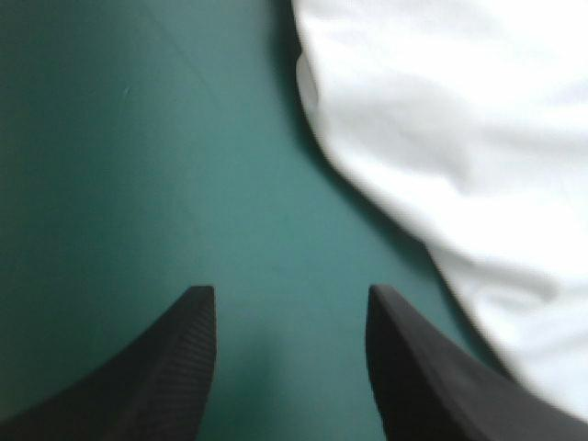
What distance is the point at column 177, row 196 from the camera at? Answer in mm. 218mm
Judging by depth only, is the point at column 381, row 411 nearer to the viewer than the point at column 275, row 37? Reply YES or NO. YES
Which has more distance from the camera: the point at column 288, row 96 or the point at column 127, row 218? The point at column 288, row 96
what's the real distance the point at column 478, row 52 to the point at column 248, row 125
Answer in mm. 128mm
What is the depth value of the point at column 478, row 52? Answer in mm. 244mm
What's the range from the camera to the point at column 248, row 125? Answer in mm. 239mm
How much is the distance from the point at column 381, row 411 to the point at column 177, row 196? Answer in mm. 144mm
How long would a straight line from the point at column 288, row 96 to the point at column 127, row 218 be? Answer in mm. 107mm
